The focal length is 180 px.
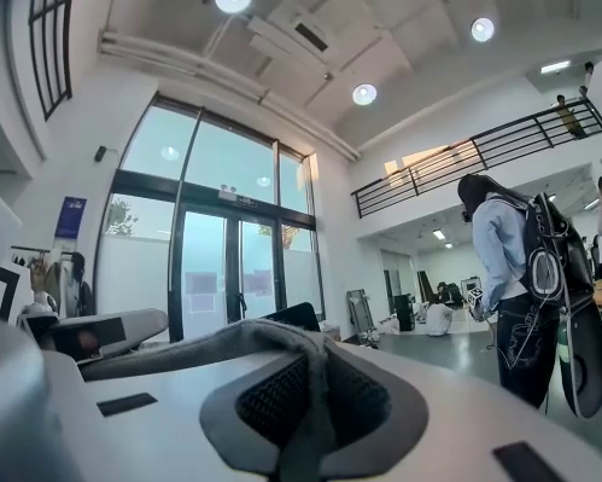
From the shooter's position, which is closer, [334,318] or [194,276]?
[194,276]

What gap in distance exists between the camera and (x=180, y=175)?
2471 mm

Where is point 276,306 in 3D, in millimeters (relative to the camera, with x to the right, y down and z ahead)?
(-416, 1089, 2958)

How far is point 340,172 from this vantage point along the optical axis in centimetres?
472.3

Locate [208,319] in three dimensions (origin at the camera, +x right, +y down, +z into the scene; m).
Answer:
(-1.284, 1.048, 2.255)

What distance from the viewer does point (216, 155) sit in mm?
2981

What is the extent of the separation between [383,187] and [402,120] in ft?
5.76

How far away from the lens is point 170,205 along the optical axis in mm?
2348

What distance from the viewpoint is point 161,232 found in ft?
7.19

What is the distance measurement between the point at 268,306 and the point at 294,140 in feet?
11.79

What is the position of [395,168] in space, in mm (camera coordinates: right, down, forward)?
(2250, -1795, 3966)

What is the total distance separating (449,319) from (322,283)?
2.63 meters

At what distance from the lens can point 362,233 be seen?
434.2 centimetres

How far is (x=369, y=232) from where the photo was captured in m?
4.21

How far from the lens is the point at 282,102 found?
10.639 feet

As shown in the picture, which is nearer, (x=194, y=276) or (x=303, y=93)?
(x=194, y=276)

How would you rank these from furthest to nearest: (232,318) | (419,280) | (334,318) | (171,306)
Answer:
(419,280), (334,318), (232,318), (171,306)

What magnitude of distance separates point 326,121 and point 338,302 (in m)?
4.95

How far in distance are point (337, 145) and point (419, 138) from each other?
2.05 m

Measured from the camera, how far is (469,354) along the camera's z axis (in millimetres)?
1575

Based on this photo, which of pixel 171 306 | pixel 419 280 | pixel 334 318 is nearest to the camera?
pixel 171 306

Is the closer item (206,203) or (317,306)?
(206,203)

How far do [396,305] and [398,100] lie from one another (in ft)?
17.89
